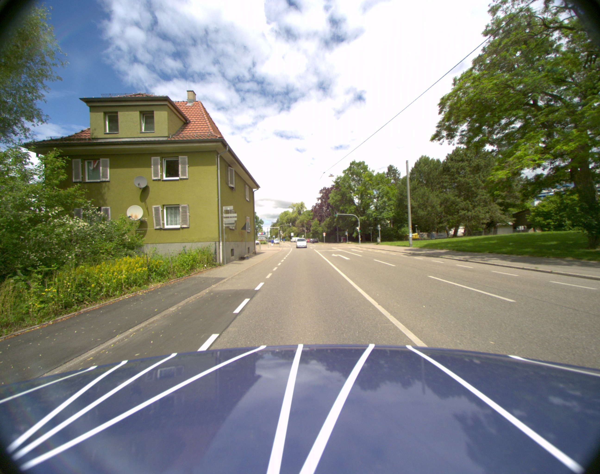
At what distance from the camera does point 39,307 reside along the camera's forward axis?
4.14 m

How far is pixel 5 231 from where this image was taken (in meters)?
5.06

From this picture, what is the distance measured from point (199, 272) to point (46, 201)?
537 cm

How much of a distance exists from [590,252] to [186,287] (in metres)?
18.9

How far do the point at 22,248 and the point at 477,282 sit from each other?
13.1 metres

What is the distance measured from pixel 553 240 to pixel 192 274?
26.2 m

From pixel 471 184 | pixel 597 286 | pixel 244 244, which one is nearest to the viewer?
pixel 597 286

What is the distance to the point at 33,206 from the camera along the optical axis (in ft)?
17.5

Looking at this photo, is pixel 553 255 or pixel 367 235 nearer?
pixel 553 255

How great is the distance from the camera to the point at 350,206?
4763cm

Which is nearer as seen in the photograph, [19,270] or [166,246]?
[19,270]

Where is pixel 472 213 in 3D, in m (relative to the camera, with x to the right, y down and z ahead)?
(26.42, -3.98, 32.53)

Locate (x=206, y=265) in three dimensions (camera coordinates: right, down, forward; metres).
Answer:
(-4.84, 1.34, 10.79)

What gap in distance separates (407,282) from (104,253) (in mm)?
10754

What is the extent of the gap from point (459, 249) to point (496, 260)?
6260mm

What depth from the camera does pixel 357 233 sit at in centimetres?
4909

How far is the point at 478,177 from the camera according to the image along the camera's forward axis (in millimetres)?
32229

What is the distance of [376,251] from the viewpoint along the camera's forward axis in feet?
76.1

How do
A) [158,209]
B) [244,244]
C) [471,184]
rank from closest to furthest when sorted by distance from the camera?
[158,209]
[244,244]
[471,184]

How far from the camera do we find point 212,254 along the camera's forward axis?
38.0ft

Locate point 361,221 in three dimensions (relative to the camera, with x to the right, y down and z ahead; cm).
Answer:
(1306, -376, 4529)

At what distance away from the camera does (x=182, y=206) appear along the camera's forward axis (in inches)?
462

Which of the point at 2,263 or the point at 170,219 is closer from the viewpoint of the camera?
the point at 2,263
